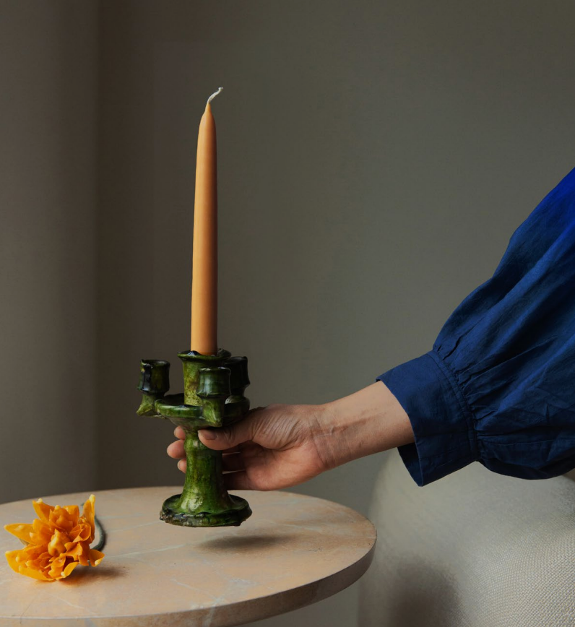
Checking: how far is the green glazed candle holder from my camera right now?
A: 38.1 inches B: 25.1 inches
A
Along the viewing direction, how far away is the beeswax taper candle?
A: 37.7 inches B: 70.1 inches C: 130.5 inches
A
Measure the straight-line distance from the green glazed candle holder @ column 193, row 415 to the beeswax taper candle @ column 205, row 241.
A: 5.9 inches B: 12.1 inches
A
